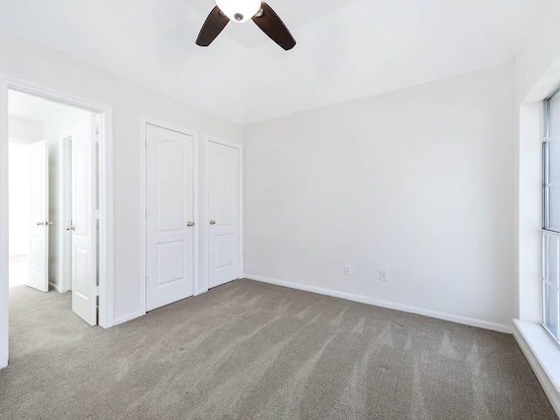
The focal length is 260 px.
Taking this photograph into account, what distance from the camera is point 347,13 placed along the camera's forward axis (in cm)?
244

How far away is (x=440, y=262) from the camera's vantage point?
9.15 feet

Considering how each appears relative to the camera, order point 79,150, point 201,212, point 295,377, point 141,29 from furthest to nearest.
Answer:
point 201,212 → point 79,150 → point 141,29 → point 295,377

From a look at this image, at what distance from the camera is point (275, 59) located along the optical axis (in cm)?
312

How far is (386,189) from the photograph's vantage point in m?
3.07

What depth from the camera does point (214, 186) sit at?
3.80 metres

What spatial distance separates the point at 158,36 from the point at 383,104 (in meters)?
2.52

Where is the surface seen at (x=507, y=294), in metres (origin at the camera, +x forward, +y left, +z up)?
(2.48, -2.19, -0.82)

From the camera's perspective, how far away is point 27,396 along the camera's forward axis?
163cm

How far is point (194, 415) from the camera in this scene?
1.50 metres

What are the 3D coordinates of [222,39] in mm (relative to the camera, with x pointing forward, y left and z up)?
(2803, 633, 1863)

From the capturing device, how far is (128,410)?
60.2 inches

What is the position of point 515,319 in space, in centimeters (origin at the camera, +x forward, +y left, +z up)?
(230, -211, -99)

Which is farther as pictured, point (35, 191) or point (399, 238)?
point (35, 191)

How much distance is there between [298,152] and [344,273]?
1.82 metres

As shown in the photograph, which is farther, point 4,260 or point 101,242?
point 101,242

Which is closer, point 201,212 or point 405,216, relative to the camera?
point 405,216

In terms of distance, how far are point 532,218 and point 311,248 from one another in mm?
2319

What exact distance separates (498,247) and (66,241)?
5.19 m

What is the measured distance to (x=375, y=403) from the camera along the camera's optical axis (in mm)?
1600

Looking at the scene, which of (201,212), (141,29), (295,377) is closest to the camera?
(295,377)

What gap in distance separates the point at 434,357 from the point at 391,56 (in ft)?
9.43

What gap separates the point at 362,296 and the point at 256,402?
6.68 ft
